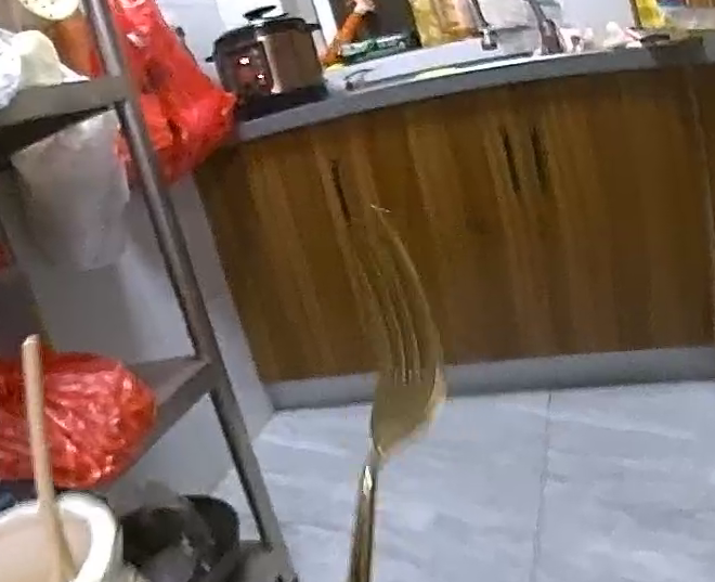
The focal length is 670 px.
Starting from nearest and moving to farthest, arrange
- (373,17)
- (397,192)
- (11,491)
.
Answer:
(11,491) < (397,192) < (373,17)

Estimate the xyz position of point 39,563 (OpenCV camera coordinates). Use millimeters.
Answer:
(-98, 80, 175)

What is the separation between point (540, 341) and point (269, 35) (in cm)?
101.5

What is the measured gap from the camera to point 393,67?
1957 millimetres

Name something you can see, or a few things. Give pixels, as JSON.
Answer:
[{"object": "gold fork", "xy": [389, 439]}]

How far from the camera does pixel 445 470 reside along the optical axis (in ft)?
4.492

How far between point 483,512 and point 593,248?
0.648 meters

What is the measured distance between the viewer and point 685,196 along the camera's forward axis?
1.351 m

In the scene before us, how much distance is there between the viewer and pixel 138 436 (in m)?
0.735

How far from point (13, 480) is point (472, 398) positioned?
4.062ft

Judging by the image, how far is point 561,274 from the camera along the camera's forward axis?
1.496m

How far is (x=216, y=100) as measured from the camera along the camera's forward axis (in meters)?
1.422

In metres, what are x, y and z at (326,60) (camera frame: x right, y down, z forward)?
(-0.085, -0.760, 2.091)

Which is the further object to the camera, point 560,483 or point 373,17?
point 373,17

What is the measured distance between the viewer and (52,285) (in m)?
1.130

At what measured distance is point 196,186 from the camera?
5.517ft

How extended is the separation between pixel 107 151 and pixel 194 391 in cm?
40.1

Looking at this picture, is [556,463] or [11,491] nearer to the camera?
[11,491]
